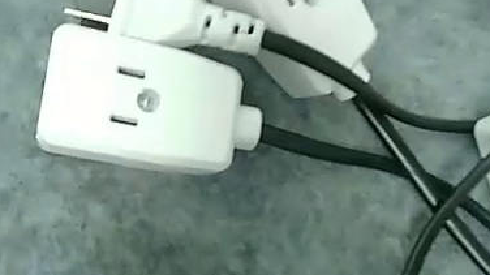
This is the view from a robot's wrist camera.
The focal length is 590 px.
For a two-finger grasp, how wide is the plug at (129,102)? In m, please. Somewhere near 0.031 metres.
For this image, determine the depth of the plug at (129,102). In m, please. About 0.145 metres from the camera.
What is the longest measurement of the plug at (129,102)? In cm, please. 5.6 centimetres or so.
